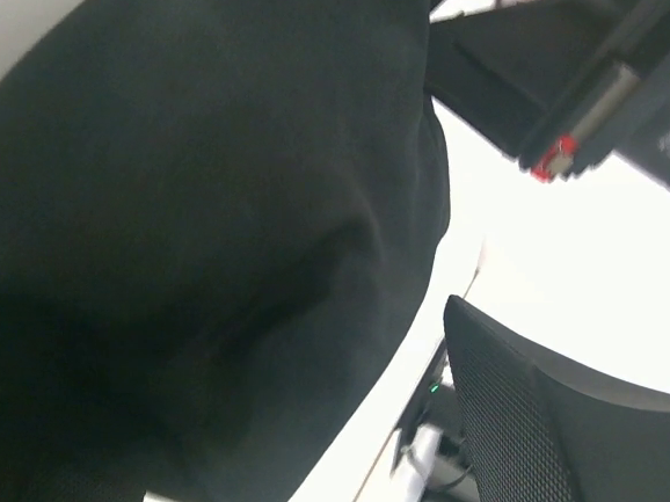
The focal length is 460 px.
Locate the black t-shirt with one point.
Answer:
(195,201)

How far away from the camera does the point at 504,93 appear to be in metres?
0.197

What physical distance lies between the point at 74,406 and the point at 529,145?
0.184 m

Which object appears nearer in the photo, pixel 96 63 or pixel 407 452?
pixel 96 63

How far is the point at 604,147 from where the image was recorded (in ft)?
0.571

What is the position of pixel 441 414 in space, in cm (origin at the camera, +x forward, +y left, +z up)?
(59.8, -14.0, -21.5)

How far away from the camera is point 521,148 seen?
7.64 inches

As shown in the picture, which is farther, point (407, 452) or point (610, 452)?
point (407, 452)

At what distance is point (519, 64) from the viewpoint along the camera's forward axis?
0.620ft

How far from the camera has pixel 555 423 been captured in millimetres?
74

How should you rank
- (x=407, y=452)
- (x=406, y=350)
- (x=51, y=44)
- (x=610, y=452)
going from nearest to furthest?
1. (x=610, y=452)
2. (x=51, y=44)
3. (x=406, y=350)
4. (x=407, y=452)

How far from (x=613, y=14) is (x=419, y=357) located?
1.377 feet

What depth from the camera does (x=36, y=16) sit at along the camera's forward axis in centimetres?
8.5

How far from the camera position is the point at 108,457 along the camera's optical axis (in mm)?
96

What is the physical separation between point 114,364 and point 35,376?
0.018m

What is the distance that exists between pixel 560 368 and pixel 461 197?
1.357 feet

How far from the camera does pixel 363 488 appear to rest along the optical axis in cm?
46.8

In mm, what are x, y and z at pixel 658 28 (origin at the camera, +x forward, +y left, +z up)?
(160, -114, 79)
